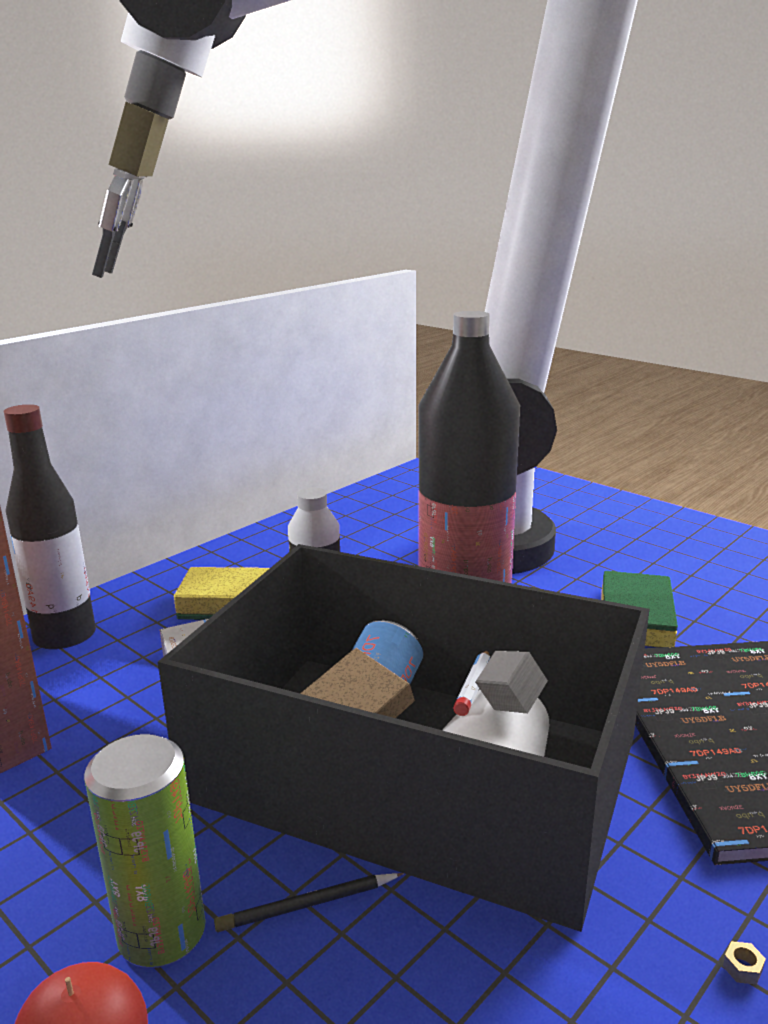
1. the can at (147, 848) how wide
A rough figure will do.
2 inches
2. Measure longest side of the can at (147, 848). A rough figure will do.
5 inches
3. Would the cube at (511, 681) go between two walls 3 inches apart?
Yes
4. Next: the pen at (301, 901) or the can at (147, 848), which is closer to the camera?
The can
5. Please report the distance between the lens and the cube at (511, 681). A rough figure will do.
22 inches
